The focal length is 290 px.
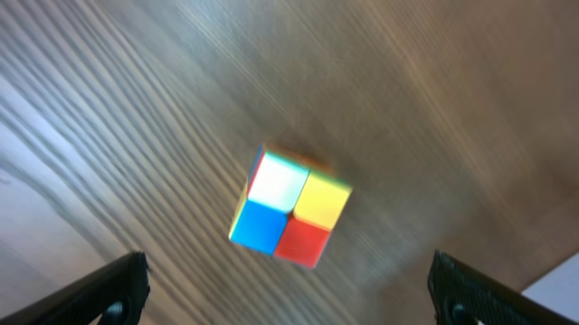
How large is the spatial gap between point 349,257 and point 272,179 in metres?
0.106

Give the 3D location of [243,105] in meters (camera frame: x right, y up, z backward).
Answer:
(-0.029, 0.037, -0.185)

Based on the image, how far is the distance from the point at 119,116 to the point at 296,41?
0.118 m

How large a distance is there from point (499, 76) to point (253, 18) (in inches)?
6.67

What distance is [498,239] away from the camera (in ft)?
0.732

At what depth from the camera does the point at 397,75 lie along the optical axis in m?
0.192

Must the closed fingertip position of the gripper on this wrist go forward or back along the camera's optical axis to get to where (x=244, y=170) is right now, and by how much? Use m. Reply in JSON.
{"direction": "forward", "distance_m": 0.098}

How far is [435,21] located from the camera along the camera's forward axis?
0.188 metres

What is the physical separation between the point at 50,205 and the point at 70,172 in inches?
1.01

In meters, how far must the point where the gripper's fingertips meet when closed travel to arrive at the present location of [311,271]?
0.126

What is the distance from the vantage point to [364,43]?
0.610ft

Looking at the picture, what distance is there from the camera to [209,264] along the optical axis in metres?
0.204

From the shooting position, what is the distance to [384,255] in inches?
8.50

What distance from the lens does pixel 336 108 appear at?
0.629 feet

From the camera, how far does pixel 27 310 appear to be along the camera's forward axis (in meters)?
0.060

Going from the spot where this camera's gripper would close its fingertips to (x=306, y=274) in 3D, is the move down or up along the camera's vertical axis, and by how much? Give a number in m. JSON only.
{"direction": "down", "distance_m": 0.047}

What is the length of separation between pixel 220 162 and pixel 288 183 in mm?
65

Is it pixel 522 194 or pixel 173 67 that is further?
pixel 522 194

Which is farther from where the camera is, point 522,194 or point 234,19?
point 522,194

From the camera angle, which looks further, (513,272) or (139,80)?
(513,272)

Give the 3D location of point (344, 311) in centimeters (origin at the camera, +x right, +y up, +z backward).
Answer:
(4.1, -11.2, -22.1)

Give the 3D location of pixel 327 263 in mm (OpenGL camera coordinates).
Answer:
(27, -72, -212)

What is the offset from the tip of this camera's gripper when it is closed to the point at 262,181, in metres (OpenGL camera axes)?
(-0.012, 0.025, -0.048)

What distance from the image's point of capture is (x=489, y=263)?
0.226 m

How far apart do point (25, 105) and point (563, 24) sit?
348 millimetres
